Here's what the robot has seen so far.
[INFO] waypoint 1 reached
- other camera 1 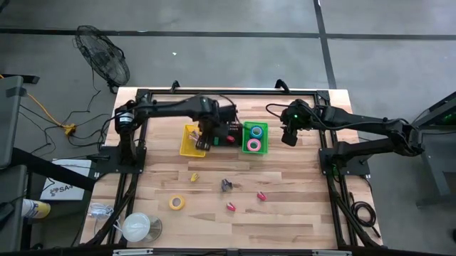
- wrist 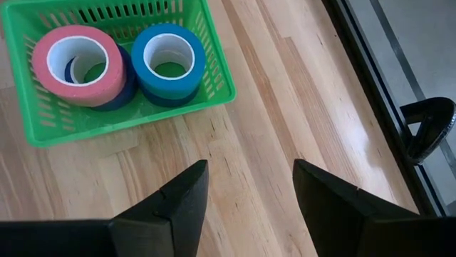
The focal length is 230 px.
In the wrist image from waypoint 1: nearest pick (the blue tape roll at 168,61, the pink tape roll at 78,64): The pink tape roll
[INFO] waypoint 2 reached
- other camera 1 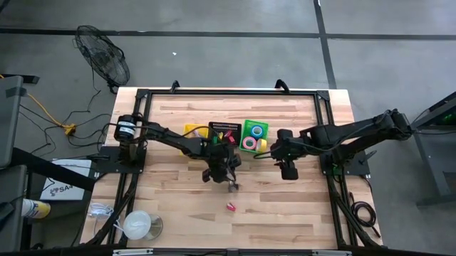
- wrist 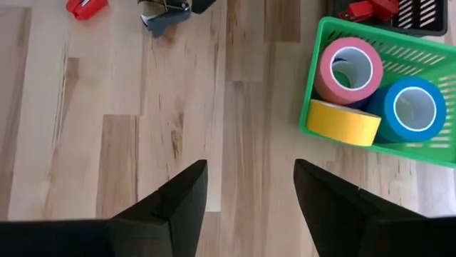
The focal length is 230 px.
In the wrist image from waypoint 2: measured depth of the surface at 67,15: 0.261 m
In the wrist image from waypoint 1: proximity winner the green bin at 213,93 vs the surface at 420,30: The green bin at 213,93
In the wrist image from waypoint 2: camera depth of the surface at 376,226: 0.055 m
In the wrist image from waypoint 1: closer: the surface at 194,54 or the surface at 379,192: The surface at 194,54
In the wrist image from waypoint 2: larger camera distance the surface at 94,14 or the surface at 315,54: The surface at 94,14
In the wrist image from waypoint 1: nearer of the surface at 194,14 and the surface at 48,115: The surface at 48,115
